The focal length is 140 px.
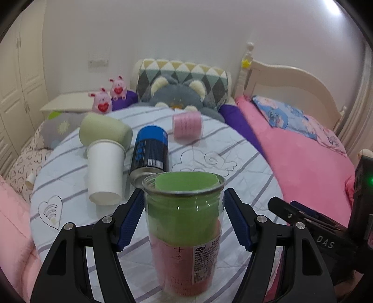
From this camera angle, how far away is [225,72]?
95.7 centimetres

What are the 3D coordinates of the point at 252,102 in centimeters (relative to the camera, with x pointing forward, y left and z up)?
(107.1, -58.9, 43.9)

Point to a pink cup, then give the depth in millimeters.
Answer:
(187, 124), 323 millimeters

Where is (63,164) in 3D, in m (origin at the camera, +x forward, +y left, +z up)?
(0.231, 0.261, -0.024)

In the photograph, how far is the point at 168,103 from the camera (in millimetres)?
854

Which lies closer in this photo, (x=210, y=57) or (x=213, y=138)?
(x=213, y=138)

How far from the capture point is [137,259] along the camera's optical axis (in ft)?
0.484

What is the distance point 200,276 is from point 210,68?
1164 millimetres

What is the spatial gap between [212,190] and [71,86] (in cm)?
178.5

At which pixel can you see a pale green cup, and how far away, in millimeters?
(105, 132), 244 millimeters

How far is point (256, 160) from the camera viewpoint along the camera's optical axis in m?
0.328

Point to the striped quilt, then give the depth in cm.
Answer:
[233, 177], 27.9 cm

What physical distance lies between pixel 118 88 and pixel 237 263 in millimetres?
968

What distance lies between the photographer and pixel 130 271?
13.1 centimetres

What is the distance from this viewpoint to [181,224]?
0.087m

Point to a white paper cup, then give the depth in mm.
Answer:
(105, 172), 180 mm

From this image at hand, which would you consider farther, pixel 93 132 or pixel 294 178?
pixel 294 178

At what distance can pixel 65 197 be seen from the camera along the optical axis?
0.182m

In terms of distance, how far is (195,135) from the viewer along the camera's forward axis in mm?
340

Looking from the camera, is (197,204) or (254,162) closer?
(197,204)

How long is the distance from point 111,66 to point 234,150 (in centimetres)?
127.8
